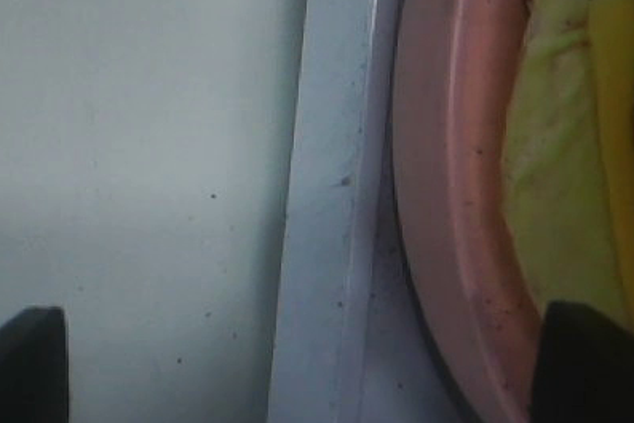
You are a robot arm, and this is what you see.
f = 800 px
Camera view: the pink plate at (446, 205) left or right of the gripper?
Easy: right.
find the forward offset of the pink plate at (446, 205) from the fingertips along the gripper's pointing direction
That'd be 5.0 centimeters.
